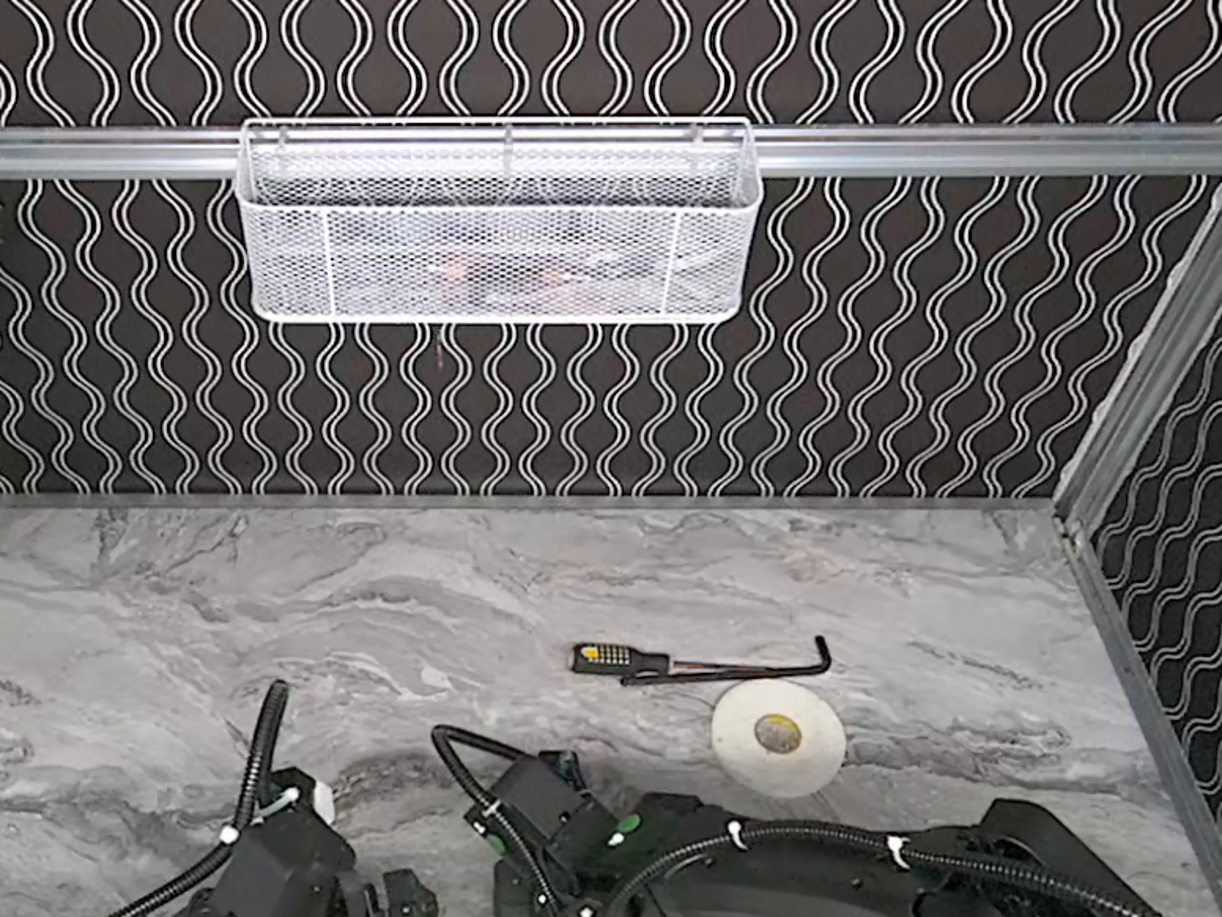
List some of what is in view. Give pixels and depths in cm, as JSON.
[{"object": "black yellow pry tool", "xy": [627, 664], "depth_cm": 106.9}]
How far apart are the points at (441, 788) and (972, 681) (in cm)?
50.4
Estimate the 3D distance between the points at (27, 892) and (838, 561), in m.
0.81
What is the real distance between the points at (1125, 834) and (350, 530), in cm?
75.2
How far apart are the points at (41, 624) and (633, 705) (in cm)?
56.8
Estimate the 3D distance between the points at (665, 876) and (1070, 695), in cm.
63.0
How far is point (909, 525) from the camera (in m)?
1.21
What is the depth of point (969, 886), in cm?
52.7
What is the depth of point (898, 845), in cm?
53.8
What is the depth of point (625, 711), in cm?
106.4
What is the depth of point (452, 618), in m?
1.13
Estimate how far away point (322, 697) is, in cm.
107.2
